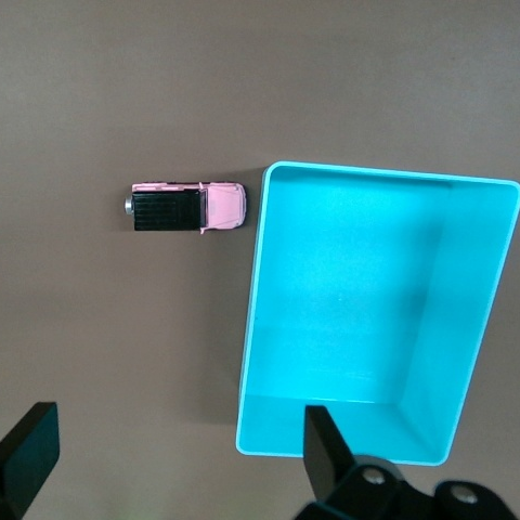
forward gap from fingertips along the approach axis to the jeep at x=186, y=207 (millimeters): 299
